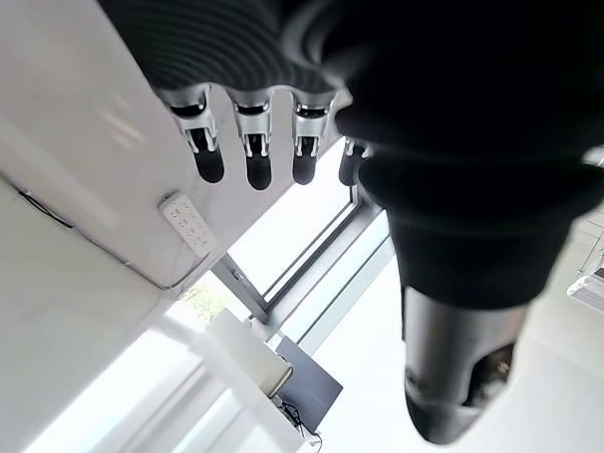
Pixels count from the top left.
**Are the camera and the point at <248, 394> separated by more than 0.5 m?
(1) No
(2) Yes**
2

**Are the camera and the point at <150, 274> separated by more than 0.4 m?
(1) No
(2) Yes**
2

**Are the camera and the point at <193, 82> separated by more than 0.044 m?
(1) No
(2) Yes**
2

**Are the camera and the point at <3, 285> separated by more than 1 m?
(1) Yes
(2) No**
2

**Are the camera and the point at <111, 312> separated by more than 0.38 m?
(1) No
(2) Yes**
2

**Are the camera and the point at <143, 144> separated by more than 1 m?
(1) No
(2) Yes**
1

